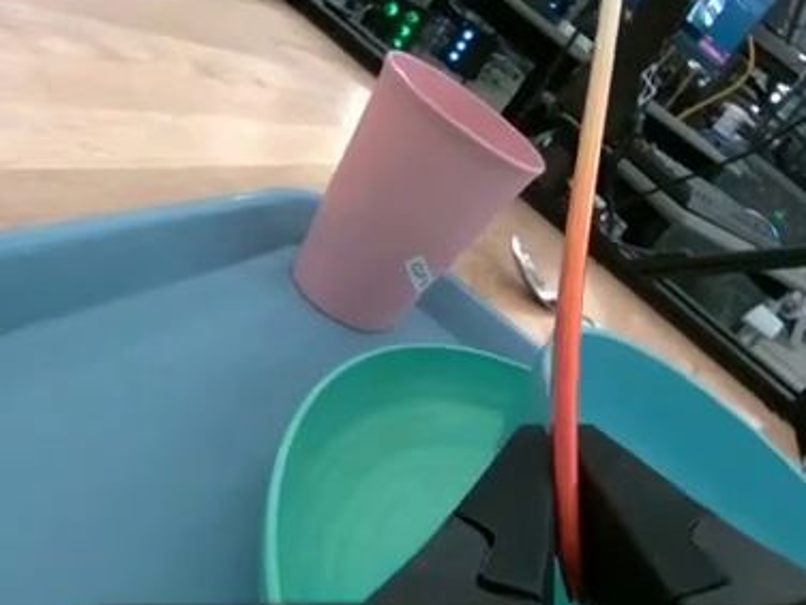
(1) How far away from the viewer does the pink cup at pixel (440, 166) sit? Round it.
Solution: Around 27cm
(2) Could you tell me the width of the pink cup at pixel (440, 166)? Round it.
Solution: Around 6cm
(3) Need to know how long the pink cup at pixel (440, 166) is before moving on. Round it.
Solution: Around 12cm
